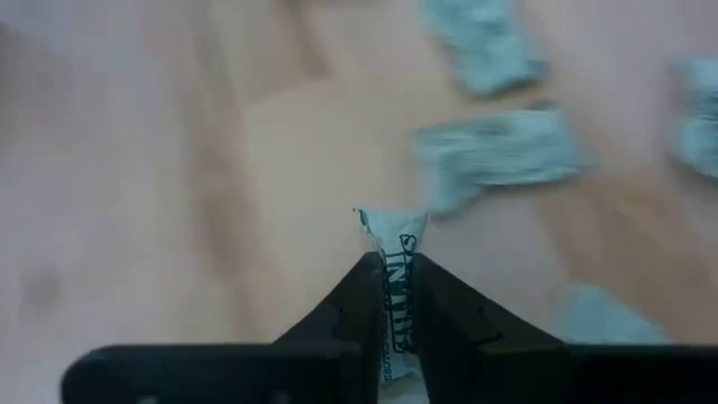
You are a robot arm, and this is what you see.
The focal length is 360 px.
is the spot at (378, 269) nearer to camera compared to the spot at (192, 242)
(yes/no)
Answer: Yes.
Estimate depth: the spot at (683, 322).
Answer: 10.6 centimetres from the camera.
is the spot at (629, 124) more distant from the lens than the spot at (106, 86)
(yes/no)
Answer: No.
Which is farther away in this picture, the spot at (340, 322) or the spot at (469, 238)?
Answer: I'd go with the spot at (469, 238).
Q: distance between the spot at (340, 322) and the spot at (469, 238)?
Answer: Roughly 6.9 centimetres.
